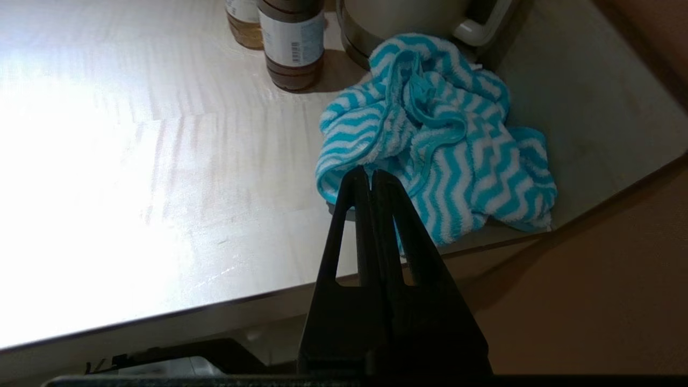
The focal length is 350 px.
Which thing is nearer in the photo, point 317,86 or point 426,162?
point 426,162

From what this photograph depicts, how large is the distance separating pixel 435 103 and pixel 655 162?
16.6 cm

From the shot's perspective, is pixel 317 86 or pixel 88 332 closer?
pixel 88 332

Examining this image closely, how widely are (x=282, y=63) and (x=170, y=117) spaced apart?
13.4 centimetres

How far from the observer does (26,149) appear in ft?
1.115

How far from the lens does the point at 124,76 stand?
38.9 cm

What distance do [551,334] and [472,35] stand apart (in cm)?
35.5

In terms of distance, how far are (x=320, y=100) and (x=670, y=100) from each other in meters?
0.300

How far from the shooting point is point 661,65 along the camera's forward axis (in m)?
0.235

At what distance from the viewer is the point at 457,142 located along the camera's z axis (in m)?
0.294

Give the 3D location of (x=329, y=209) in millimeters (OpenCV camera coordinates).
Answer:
(-15, 14, 334)

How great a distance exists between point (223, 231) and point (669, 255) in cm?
36.7

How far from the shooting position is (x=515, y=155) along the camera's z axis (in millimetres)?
296

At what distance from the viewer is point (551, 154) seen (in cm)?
33.0

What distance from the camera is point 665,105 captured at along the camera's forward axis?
0.752 ft

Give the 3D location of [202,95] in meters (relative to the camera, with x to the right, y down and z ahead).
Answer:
(-0.159, -0.112, 0.386)

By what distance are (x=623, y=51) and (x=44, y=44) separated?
1.900 feet

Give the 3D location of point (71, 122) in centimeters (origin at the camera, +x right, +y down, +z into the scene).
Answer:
(-28.5, -7.6, 35.8)

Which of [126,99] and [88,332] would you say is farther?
[126,99]

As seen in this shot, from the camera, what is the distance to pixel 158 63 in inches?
15.82

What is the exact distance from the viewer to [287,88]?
0.398 m
